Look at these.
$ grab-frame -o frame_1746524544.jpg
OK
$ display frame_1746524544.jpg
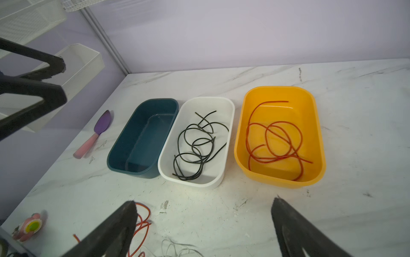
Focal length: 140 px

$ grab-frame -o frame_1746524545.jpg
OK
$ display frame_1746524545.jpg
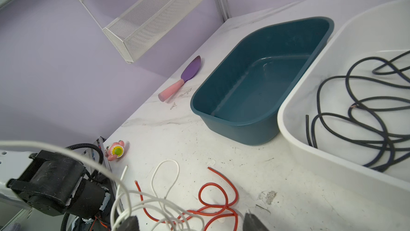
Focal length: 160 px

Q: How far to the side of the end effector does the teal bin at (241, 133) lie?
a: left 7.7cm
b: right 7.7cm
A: b
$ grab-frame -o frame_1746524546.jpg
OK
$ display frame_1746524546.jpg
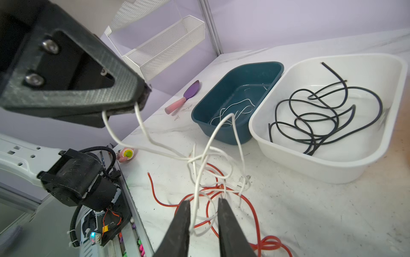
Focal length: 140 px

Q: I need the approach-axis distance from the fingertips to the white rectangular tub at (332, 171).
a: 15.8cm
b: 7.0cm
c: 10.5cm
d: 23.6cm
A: b
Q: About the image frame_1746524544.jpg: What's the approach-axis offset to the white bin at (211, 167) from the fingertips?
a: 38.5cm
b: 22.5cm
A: b
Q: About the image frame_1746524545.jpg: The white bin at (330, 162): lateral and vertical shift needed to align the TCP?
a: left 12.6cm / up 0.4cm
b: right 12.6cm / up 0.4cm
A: b
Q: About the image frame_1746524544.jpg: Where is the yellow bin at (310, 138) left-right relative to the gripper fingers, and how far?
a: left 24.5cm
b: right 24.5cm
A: b
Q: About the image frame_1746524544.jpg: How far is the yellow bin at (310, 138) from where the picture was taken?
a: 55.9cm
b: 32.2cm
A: b
